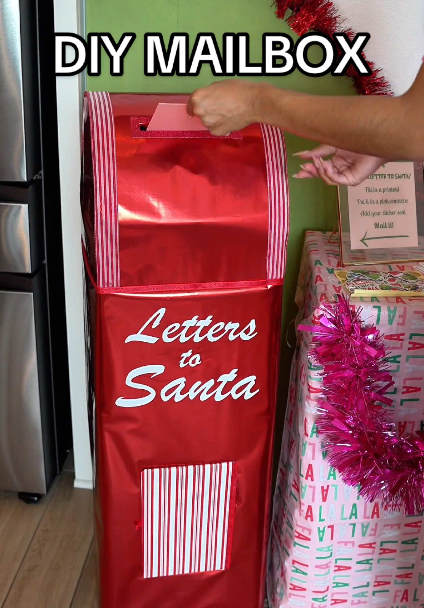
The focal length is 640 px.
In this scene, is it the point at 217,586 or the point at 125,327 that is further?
the point at 217,586

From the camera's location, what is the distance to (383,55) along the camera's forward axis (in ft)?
4.82

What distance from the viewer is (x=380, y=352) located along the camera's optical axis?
46.4 inches

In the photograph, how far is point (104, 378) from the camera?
1188 millimetres

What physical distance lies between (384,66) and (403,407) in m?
0.78

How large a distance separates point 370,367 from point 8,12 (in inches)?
42.3

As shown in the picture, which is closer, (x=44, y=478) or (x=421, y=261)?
(x=421, y=261)

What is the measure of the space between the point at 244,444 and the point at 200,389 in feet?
0.54

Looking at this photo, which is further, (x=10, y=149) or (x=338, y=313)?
(x=10, y=149)

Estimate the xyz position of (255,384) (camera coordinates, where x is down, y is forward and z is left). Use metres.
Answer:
(0.16, 1.25, -0.09)

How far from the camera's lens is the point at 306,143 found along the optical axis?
5.10 feet

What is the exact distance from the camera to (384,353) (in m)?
1.19

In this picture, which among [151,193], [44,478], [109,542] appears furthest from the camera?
[44,478]

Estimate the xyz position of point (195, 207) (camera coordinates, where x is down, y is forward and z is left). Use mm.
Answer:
(-167, 1104, 29)

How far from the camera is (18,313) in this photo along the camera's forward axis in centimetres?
165

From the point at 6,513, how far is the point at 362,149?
1456 mm

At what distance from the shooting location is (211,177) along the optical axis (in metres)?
1.12

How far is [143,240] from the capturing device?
110cm

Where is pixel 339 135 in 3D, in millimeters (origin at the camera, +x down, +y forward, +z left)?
(-242, 916, -184)

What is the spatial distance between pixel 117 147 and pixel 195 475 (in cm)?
66

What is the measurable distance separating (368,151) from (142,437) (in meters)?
0.68

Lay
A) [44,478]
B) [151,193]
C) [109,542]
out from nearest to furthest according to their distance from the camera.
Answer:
1. [151,193]
2. [109,542]
3. [44,478]

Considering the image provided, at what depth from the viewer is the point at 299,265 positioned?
167 centimetres
